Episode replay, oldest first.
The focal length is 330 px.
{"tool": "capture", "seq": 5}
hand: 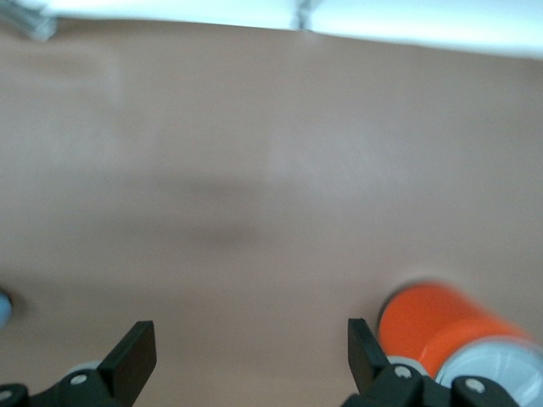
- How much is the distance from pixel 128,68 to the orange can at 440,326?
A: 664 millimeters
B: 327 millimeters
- A
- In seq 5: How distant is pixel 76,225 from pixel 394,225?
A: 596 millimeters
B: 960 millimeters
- A
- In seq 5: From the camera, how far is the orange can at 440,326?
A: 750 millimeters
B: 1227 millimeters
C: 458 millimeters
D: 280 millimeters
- C
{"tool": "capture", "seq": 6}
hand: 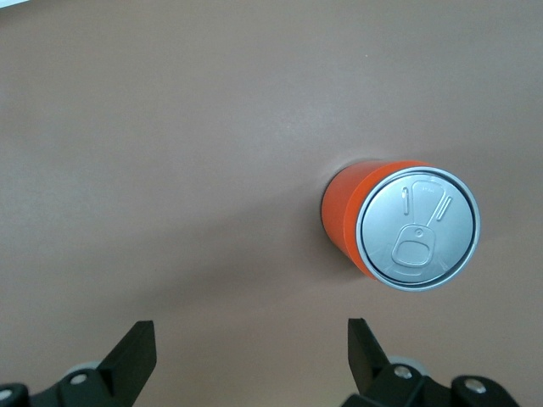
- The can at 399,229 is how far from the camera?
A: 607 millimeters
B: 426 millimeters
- B
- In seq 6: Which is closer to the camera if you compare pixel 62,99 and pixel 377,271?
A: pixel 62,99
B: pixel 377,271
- B
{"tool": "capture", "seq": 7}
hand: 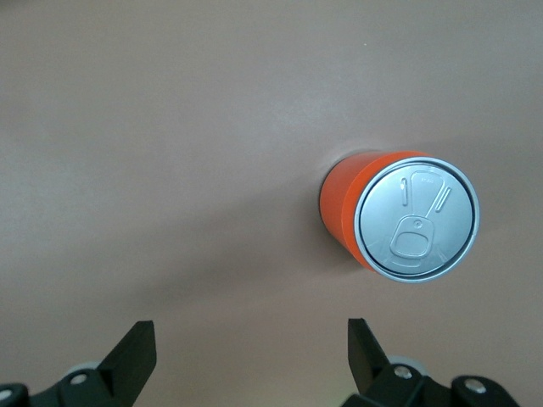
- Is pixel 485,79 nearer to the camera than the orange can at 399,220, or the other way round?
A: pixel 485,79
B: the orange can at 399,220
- B
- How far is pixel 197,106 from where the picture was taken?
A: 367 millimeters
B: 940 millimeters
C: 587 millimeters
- C
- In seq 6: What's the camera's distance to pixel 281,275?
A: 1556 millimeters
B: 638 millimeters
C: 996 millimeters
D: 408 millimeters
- B
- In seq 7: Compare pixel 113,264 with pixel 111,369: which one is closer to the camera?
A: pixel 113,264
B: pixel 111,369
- B
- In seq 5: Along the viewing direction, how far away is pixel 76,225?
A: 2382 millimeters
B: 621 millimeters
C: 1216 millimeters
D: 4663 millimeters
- B
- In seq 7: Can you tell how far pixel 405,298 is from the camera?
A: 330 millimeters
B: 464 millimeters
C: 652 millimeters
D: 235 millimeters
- C
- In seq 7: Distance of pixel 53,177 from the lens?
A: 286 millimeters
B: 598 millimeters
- B
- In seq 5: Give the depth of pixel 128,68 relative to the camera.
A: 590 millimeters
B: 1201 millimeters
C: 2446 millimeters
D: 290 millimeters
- A
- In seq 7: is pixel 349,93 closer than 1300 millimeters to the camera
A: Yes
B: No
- A
